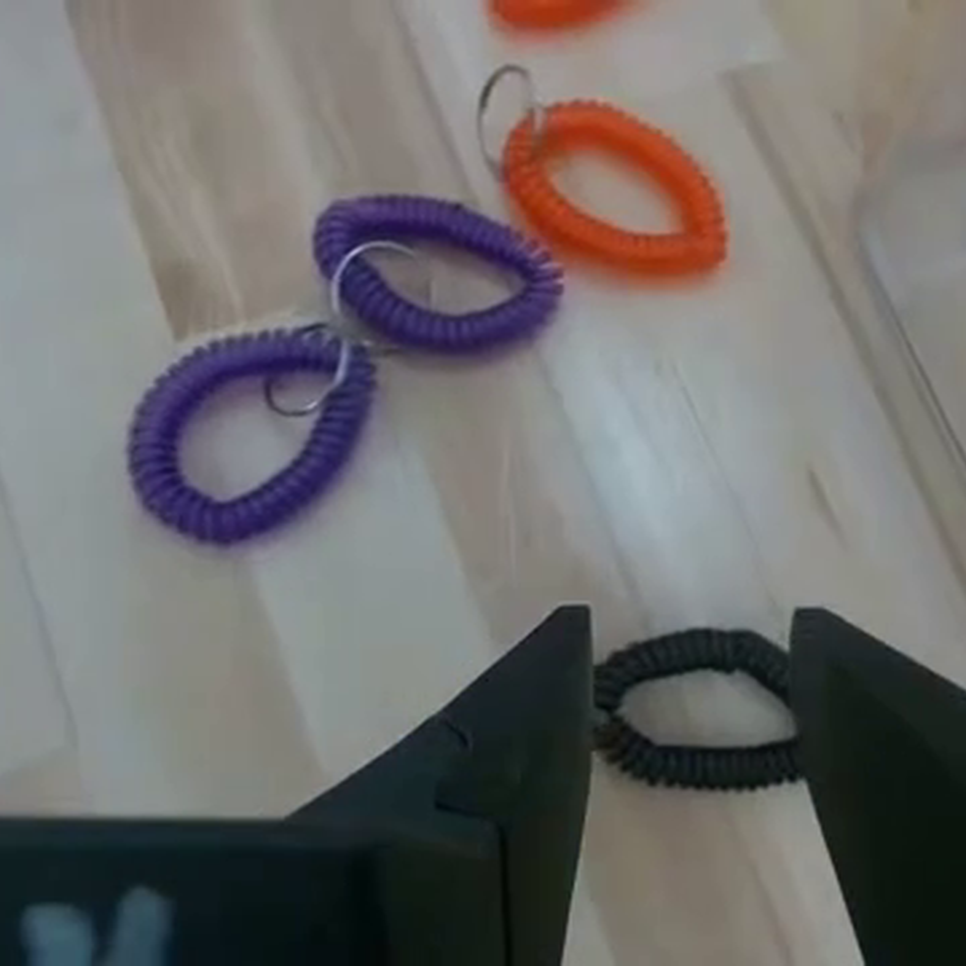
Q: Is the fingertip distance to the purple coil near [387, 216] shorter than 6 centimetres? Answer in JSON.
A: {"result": false}
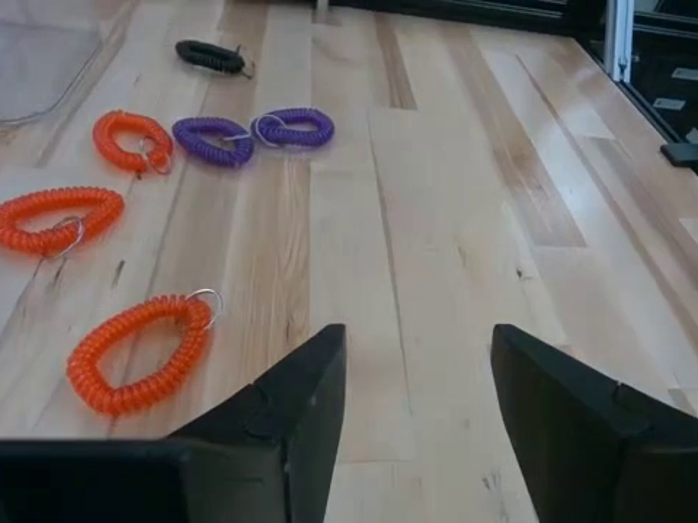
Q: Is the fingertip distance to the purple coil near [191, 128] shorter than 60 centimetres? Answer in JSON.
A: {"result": true}
